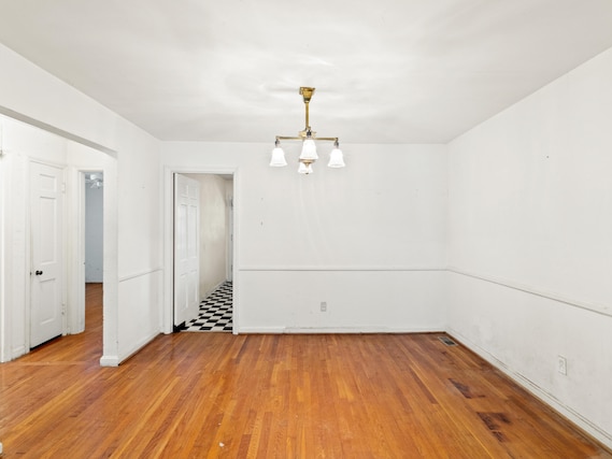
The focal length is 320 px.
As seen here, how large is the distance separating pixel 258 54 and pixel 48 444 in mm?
2791

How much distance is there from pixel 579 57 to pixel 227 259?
275 inches

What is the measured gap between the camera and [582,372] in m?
2.19

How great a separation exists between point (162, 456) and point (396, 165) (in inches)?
148

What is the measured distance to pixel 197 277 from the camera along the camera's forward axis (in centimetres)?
486

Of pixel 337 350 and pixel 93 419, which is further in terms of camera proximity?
pixel 337 350

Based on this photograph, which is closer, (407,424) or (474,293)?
(407,424)

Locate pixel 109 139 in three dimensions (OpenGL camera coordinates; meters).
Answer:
(-1.87, 0.86, -3.08)

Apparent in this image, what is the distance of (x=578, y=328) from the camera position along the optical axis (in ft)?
7.32

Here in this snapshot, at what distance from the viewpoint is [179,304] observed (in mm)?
4233

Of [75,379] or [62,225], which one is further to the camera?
[62,225]

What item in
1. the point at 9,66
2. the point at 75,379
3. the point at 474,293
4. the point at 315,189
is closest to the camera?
the point at 9,66

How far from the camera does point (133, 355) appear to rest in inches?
137

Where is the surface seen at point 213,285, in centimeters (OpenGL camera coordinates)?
(-187, -113, -656)

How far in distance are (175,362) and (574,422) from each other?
3334mm

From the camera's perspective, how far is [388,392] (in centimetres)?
266

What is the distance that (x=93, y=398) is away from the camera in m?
2.61

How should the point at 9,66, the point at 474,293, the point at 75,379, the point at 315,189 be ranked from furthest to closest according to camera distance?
1. the point at 315,189
2. the point at 474,293
3. the point at 75,379
4. the point at 9,66

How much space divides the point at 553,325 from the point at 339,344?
2.10 meters

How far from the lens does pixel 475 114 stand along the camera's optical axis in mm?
3127

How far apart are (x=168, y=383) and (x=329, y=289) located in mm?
2099

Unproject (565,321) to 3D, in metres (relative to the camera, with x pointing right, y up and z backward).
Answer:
(1.89, -0.67, -2.34)

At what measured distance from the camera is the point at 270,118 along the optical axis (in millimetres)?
3222
